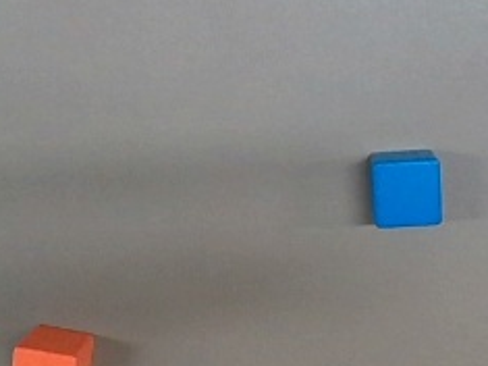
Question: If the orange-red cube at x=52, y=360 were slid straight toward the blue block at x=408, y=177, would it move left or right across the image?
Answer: Right

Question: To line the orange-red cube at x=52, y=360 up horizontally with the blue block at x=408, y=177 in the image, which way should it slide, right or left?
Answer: Right

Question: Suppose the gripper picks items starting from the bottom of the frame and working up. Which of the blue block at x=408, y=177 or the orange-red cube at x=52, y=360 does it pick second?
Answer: The blue block

